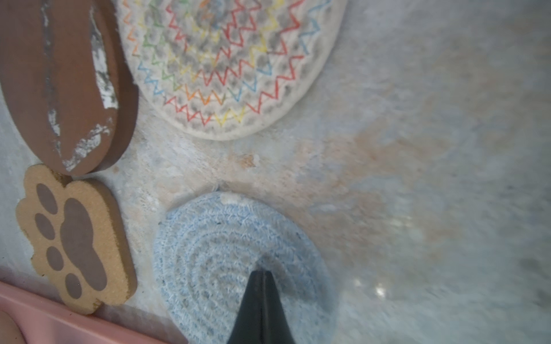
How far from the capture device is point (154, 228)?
0.12 meters

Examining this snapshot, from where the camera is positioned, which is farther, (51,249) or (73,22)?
(51,249)

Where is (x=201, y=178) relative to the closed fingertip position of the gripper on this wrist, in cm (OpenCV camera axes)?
(-3.3, -4.8, 0.7)

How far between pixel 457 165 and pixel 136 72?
0.485 feet

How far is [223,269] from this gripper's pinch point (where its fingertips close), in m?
0.03

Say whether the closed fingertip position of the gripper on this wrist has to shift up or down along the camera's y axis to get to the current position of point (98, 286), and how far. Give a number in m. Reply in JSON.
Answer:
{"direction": "down", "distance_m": 0.034}

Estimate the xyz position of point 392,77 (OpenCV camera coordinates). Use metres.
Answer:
(0.046, -0.031, 0.069)

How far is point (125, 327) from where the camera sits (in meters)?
0.15

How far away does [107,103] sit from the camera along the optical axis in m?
0.11

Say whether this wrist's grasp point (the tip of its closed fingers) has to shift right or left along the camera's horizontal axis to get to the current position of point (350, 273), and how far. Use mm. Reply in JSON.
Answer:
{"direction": "right", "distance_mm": 37}

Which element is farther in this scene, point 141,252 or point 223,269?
point 141,252

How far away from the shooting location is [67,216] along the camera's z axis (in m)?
0.15

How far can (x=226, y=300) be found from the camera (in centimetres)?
10.8

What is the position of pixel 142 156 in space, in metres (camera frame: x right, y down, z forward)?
(-0.072, -0.009, 0.115)

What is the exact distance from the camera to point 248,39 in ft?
0.27

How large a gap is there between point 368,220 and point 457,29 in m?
0.07

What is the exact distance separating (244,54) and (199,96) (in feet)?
0.09

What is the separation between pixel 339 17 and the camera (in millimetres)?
70

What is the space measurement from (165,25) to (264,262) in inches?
4.60

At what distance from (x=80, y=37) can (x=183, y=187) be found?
0.10 meters

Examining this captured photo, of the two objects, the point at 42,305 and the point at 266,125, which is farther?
the point at 42,305

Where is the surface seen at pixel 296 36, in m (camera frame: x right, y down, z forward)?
(0.013, -0.049, 0.075)

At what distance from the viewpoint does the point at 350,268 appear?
83 millimetres

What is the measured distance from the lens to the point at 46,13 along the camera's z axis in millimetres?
112

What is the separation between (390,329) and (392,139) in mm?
76

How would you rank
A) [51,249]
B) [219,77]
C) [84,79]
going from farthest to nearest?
[51,249] > [84,79] > [219,77]

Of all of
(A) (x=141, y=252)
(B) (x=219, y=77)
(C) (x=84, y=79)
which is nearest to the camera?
(B) (x=219, y=77)
